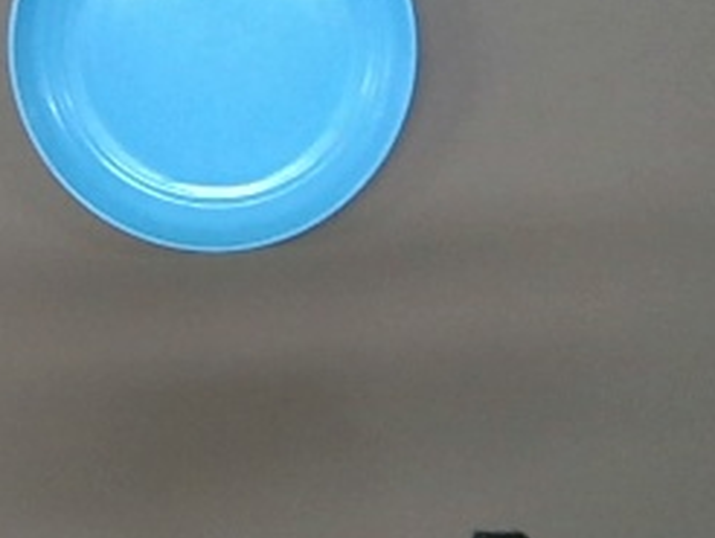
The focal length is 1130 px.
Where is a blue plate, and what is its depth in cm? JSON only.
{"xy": [213, 24], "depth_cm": 55.8}
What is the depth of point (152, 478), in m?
0.601
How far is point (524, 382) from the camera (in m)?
0.583
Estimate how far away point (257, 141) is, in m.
0.563
